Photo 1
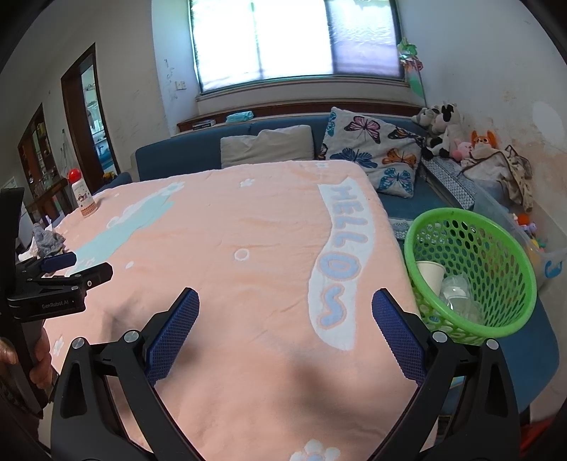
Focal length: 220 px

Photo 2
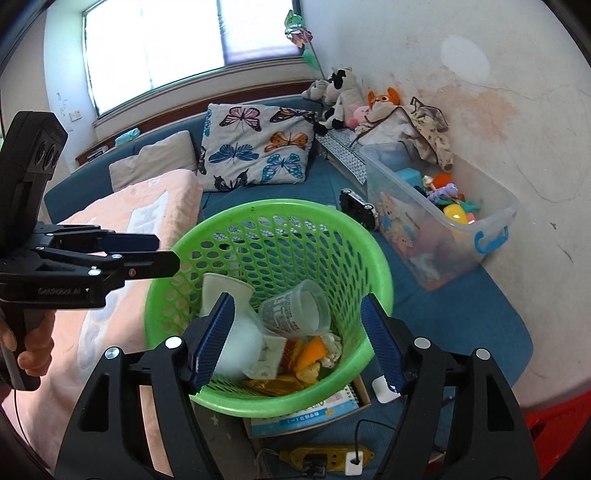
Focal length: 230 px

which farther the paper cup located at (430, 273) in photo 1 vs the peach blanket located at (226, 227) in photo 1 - the peach blanket
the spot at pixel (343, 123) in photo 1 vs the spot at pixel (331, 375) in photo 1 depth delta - 0.93m
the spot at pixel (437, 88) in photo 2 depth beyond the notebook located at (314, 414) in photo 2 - 0.24m
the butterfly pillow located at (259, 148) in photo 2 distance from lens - 1.05m
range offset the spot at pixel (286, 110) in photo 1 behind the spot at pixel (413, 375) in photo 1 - 1.37m
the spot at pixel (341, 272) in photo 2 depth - 0.31m
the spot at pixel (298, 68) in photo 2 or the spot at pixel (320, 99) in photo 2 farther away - the spot at pixel (298, 68) in photo 2
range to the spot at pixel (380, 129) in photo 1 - 1.07m
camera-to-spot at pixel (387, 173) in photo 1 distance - 1.04m
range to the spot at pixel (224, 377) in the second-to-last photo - 0.17m
